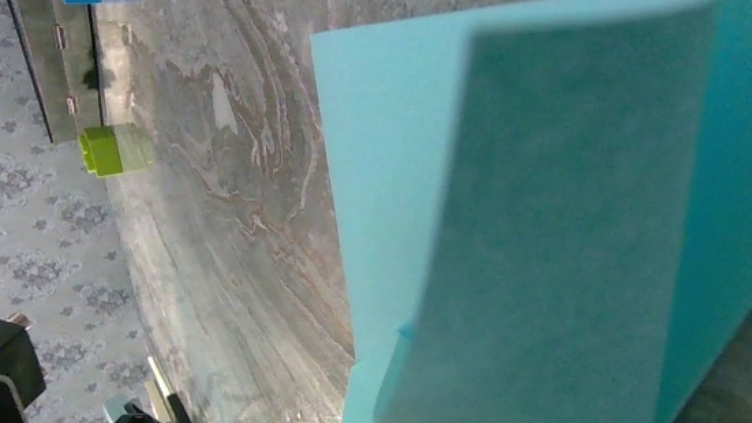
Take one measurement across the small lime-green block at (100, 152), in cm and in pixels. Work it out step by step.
Physical span ~ 4.0 cm
Edge pixels: (94, 127), (105, 174)
Apparent span = sqrt((105 - 94)**2 + (174 - 127)**2) = 48 px
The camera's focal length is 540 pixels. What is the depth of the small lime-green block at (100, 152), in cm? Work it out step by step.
Distance from the camera = focal length * physical span / apparent span = 540 * 4.0 / 48 = 45.0 cm
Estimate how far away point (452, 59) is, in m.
0.07
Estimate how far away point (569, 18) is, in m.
0.05
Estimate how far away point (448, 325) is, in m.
0.07
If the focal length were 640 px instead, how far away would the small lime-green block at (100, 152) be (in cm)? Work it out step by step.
Distance from the camera = focal length * physical span / apparent span = 640 * 4.0 / 48 = 53.3 cm
